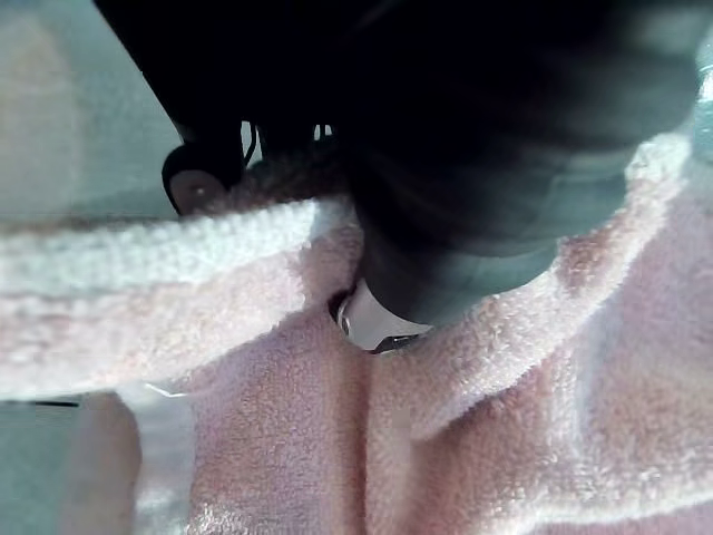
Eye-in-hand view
measured depth of the point at x=71, y=461:
125 mm
the point at x=333, y=193 observed depth:
86 mm
the point at x=515, y=143 depth estimate:
47 mm
the point at x=130, y=48 depth value:
61 mm
camera depth of the point at x=104, y=502:
125 mm
the point at x=27, y=176 distance from viewpoint:
136 mm
